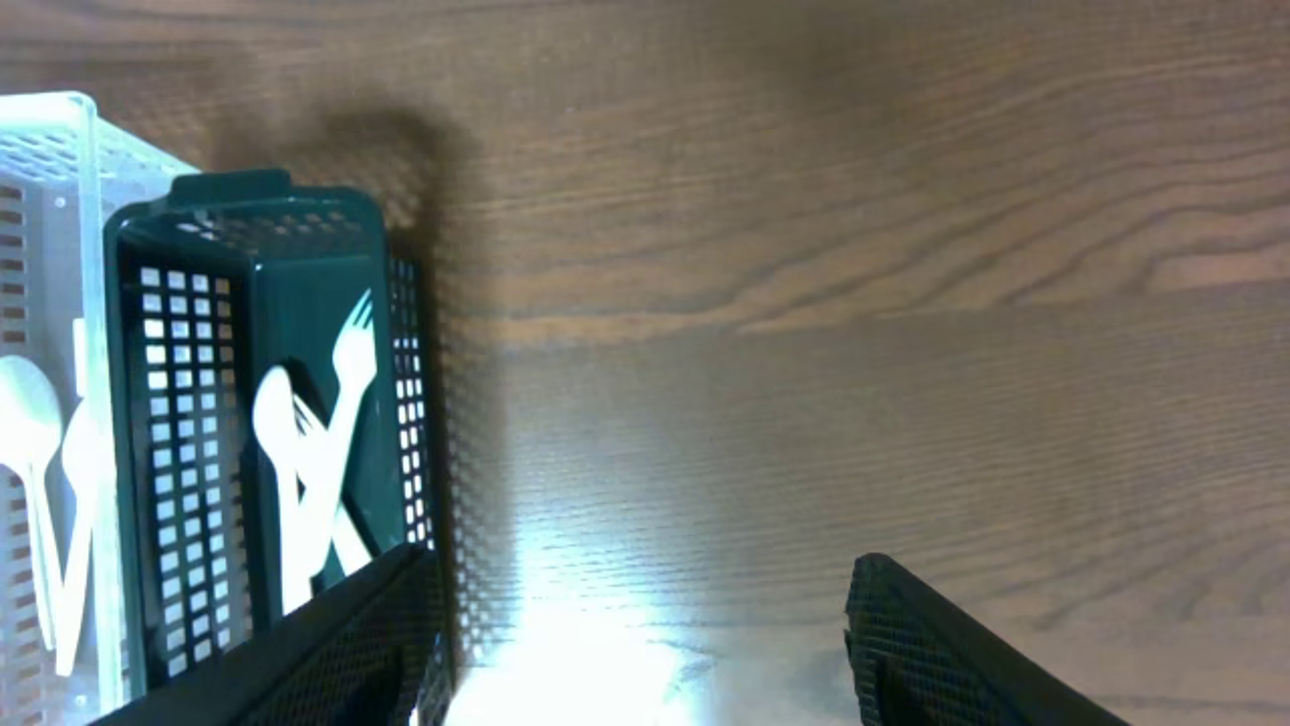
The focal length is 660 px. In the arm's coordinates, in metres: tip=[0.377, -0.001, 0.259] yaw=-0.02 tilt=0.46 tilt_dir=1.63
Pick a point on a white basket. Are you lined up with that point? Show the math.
White basket: at (101, 172)
Spot straight below the gripper: (659, 437)
Gap right in the image ≈ -0.251 m
Gap up in the image ≈ 0.123 m
Image right, in the arm's axes = (cos(yaw), sin(yaw)) = (cos(-0.02), sin(-0.02)) = (1.000, -0.020)
Image up, in the arm's axes = (-sin(yaw), cos(yaw)) = (0.020, 1.000)
Move = gap right × image right + gap up × image up = -0.251 × (1.000, -0.020) + 0.123 × (0.020, 1.000) = (-0.249, 0.128) m
Target = tip + move = (0.377, -0.001) + (-0.249, 0.128) = (0.128, 0.127) m
Distance to move = √((-0.249)² + 0.128²) = 0.280 m
Lined up (within 0.02 m)? 0.280 ≥ 0.02, so no
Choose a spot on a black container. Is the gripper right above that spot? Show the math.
Black container: at (244, 261)
Spot straight below the gripper: (659, 437)
Gap right in the image ≈ -0.227 m
Gap up in the image ≈ 0.094 m
Image right, in the arm's axes = (cos(yaw), sin(yaw)) = (cos(-0.02), sin(-0.02)) = (1.000, -0.020)
Image up, in the arm's axes = (-sin(yaw), cos(yaw)) = (0.020, 1.000)
Move = gap right × image right + gap up × image up = -0.227 × (1.000, -0.020) + 0.094 × (0.020, 1.000) = (-0.225, 0.099) m
Target = tip + move = (0.377, -0.001) + (-0.225, 0.099) = (0.152, 0.098) m
Distance to move = √((-0.225)² + 0.099²) = 0.246 m
Lined up (within 0.02 m)? 0.246 ≥ 0.02, so no
